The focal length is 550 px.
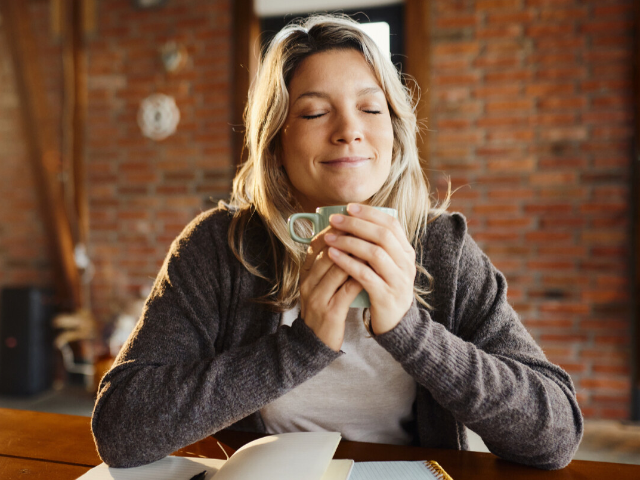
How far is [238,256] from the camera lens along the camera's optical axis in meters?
1.11

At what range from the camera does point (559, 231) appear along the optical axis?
340 centimetres

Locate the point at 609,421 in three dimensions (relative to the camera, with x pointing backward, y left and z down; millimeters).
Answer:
(-3395, -1649, 1044)

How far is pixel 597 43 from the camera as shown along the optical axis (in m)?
3.32

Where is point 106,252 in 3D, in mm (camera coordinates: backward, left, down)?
(-3860, 1539, 91)

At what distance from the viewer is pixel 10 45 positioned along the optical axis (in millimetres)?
3337

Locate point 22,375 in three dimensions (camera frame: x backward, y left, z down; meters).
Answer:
(-3.60, 2.03, 0.92)

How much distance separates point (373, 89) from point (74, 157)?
10.9ft

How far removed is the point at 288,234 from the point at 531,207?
8.65 feet

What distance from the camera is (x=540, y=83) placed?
11.1ft

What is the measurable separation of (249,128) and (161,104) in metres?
2.67

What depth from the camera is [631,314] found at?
11.1ft

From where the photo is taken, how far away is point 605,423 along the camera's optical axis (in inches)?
133

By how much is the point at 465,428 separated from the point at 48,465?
863mm

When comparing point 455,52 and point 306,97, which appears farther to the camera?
point 455,52

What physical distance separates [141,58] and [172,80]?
29 centimetres

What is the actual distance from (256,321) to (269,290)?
65 mm

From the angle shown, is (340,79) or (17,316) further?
(17,316)

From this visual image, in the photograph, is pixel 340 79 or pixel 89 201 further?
pixel 89 201

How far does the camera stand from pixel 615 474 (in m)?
0.87

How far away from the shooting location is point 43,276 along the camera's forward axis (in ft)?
13.0
